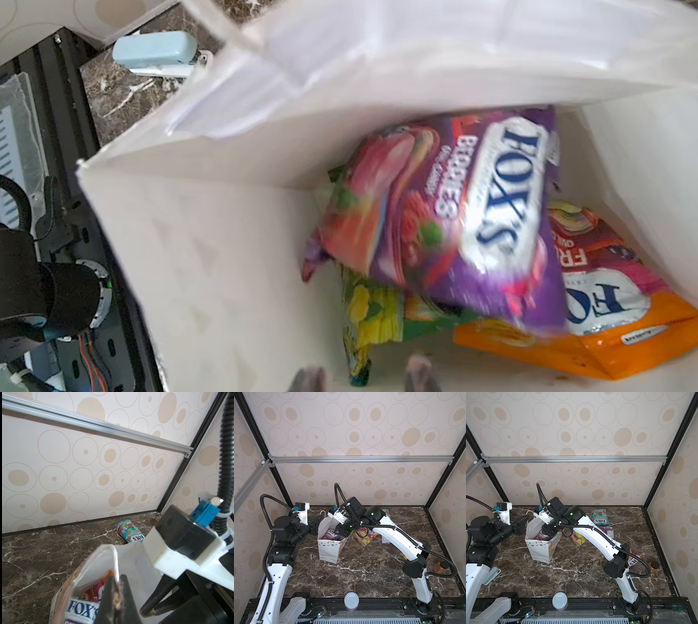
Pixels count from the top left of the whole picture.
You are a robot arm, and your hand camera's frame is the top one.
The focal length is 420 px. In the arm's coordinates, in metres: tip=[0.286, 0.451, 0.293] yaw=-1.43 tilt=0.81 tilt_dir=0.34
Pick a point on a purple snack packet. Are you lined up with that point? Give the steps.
Purple snack packet: pixel (464, 219)
Going straight down, the gripper lands at: (406, 337)
Error right in the image: about 0.030 m
Error up in the image: about 0.049 m
Image right, in the arm's axes = (cos(yaw), sin(yaw)) = (cos(-1.43), sin(-1.43)) = (0.140, -0.990)
Image up, in the arm's axes = (-sin(yaw), cos(yaw)) = (0.990, 0.140)
Move = error right * image right + error up * image up = 0.030 * (0.140, -0.990) + 0.049 * (0.990, 0.140) = (0.053, -0.023) m
Target = tip + move = (0.286, 0.451) + (0.053, -0.023) = (0.339, 0.428) m
Distance to move = sqrt(0.053^2 + (-0.023)^2) = 0.058 m
Lined up (within 0.02 m)? 0.058 >= 0.02, so no
